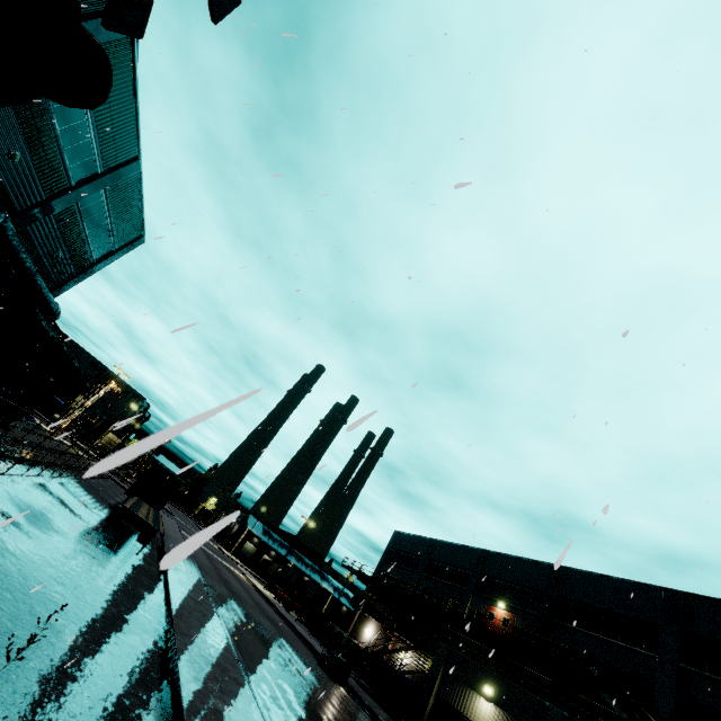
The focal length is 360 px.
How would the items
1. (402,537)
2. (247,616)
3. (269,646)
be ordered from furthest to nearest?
1. (402,537)
2. (247,616)
3. (269,646)

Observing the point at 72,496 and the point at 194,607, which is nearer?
the point at 194,607

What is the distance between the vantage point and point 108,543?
15984 mm

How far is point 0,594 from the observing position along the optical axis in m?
6.86

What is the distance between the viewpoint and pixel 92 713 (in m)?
5.67

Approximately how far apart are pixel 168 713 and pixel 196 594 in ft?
33.5

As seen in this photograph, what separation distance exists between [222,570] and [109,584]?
2929cm

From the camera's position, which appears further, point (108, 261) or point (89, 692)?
point (108, 261)

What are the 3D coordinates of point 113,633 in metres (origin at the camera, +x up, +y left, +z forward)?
(-6.49, 5.87, 8.56)

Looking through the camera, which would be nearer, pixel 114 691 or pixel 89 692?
pixel 89 692

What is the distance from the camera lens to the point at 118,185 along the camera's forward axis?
21.7 meters

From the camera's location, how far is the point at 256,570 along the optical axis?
76688 mm

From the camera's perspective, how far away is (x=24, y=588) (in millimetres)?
7637

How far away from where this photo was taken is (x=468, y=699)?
20172 mm

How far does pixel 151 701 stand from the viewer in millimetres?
7098

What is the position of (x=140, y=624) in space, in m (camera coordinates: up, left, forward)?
(-7.45, 6.21, 10.17)

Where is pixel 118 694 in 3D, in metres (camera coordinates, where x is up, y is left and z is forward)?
(-6.09, 4.41, 6.57)

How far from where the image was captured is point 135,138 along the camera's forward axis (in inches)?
786

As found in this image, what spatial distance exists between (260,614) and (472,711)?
15.2 meters

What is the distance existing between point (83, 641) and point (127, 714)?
2036mm

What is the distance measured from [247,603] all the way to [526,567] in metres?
23.8

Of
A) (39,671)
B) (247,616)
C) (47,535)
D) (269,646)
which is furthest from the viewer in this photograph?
(247,616)

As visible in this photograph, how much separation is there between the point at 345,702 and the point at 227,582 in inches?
598
